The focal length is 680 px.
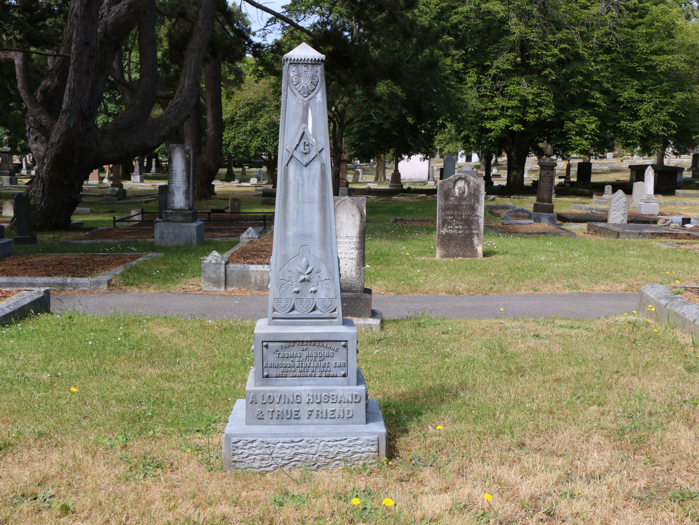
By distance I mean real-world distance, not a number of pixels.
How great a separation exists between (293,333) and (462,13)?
32260mm

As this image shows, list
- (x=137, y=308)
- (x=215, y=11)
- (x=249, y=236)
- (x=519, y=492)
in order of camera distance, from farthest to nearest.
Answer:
(x=215, y=11) → (x=249, y=236) → (x=137, y=308) → (x=519, y=492)

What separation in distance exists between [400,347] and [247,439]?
10.8 feet

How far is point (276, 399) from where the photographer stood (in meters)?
4.50

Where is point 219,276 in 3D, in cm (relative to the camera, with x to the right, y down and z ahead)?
(-209, 22, 1092)

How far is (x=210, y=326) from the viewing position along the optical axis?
8.27 metres

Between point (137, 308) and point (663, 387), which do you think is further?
point (137, 308)

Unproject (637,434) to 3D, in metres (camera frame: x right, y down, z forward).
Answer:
(2.04, 1.22, 4.87)

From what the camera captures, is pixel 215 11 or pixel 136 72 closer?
pixel 215 11

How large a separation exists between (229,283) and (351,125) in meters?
29.3

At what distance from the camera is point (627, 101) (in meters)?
35.0

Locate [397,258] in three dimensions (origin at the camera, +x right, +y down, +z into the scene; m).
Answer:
(0.97, -0.08, 13.78)

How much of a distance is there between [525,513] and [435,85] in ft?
76.1

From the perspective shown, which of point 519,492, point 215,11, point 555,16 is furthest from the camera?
point 555,16

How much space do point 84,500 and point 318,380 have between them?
5.16ft

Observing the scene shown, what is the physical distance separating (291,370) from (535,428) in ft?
6.11

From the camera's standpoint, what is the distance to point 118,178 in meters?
37.5

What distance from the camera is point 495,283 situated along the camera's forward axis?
11425 millimetres

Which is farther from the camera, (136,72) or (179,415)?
(136,72)

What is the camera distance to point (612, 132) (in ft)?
117

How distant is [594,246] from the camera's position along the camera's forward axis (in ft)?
51.6

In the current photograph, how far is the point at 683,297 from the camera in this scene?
8.73 meters

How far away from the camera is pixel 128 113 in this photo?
62.3 ft
